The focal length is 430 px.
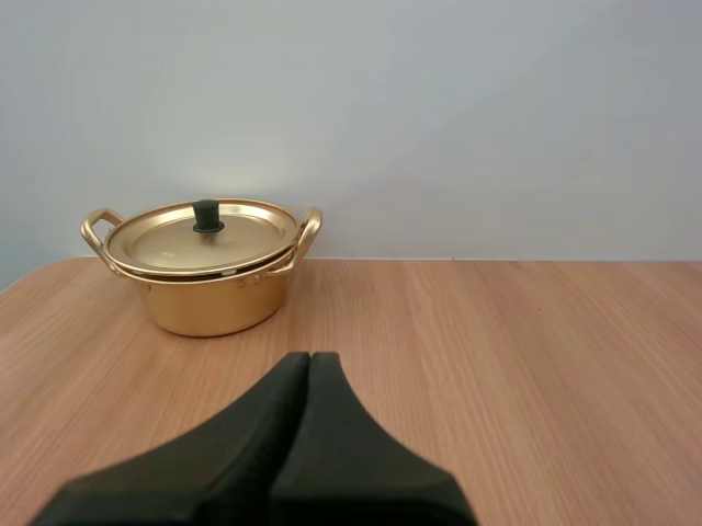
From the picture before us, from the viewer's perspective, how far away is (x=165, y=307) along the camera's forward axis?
35.6 centimetres

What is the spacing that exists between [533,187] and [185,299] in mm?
373

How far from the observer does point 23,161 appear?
0.448m

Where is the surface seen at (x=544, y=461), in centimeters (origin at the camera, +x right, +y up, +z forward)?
(11.7, -12.6, 26.5)

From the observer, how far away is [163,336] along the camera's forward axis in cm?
37.3

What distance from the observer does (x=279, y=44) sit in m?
0.398

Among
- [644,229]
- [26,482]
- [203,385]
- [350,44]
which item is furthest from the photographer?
[644,229]

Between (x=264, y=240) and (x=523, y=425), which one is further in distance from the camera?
(x=264, y=240)

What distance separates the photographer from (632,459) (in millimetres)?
268

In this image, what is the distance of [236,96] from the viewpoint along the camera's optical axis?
16.52 inches

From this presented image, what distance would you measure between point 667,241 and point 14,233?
0.768m

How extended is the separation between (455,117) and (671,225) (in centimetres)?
29.4

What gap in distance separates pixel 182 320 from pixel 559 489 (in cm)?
30.0

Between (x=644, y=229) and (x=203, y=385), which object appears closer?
(x=203, y=385)

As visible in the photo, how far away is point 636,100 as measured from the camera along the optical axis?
42.8 centimetres

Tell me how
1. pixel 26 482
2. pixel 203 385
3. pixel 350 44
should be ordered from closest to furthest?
pixel 26 482, pixel 203 385, pixel 350 44

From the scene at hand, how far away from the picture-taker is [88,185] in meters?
0.462

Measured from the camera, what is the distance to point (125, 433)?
0.281 m

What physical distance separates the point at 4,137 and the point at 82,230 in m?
0.168

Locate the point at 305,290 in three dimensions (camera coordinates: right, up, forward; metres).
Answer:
(-0.055, -0.030, 0.442)

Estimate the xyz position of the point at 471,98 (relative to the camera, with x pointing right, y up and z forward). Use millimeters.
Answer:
(112, 164, 424)

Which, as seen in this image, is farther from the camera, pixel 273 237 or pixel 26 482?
pixel 273 237

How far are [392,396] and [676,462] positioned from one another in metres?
0.184
